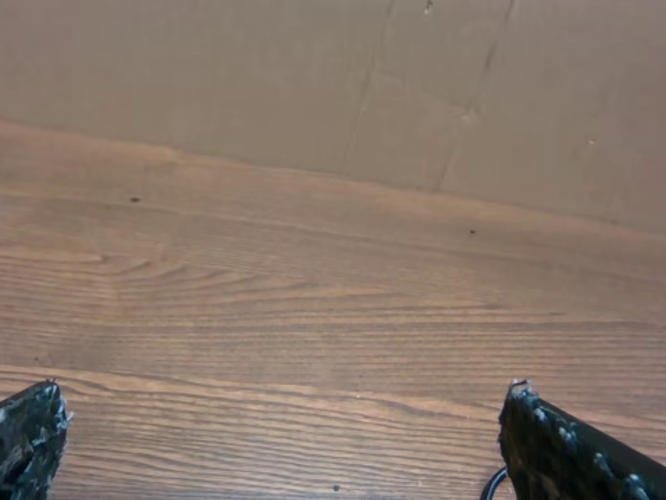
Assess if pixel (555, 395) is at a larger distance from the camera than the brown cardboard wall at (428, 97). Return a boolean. False
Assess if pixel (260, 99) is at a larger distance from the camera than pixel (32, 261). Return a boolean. True
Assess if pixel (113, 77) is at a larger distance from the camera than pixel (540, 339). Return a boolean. True
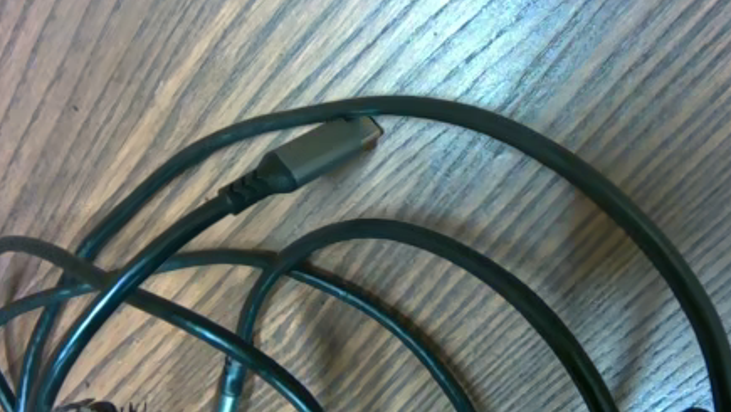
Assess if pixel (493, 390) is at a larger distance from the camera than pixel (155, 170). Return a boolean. False
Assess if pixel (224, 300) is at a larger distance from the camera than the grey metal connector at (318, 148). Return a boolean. True
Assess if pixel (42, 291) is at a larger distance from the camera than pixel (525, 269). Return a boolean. True
